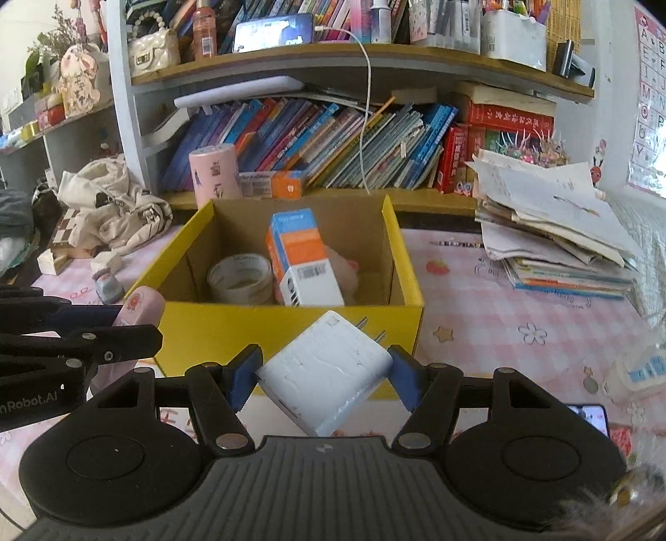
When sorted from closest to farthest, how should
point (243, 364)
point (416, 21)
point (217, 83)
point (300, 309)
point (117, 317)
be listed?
point (243, 364), point (117, 317), point (300, 309), point (416, 21), point (217, 83)

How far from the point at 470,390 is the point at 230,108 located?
649mm

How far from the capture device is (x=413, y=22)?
385 mm

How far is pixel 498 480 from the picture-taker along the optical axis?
0.133 feet

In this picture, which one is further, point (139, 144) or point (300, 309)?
point (139, 144)

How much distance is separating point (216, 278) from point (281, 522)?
386 mm

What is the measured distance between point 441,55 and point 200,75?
490 millimetres

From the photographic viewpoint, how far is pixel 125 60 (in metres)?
0.413

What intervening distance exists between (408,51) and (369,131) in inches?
7.27

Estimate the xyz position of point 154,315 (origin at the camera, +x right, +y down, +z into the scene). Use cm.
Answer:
(-9.3, 2.2, 15.5)

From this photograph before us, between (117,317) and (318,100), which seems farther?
(318,100)

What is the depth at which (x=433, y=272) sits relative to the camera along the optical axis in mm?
446

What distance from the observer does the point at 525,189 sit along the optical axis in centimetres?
39.6

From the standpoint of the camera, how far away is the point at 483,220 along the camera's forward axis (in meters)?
0.446

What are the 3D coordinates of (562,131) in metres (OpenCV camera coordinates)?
(0.515, -0.310, 0.458)

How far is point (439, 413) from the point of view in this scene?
6.6 cm

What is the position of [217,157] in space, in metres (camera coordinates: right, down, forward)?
(-0.169, -0.194, 0.461)

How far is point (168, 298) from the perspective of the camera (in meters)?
0.291

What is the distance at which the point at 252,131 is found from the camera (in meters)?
0.578

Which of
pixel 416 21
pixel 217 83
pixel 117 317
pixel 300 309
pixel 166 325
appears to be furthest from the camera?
pixel 217 83

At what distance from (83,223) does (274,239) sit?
45.3 centimetres

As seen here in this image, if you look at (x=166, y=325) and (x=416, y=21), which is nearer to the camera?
(x=166, y=325)

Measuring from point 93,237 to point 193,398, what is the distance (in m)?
0.621
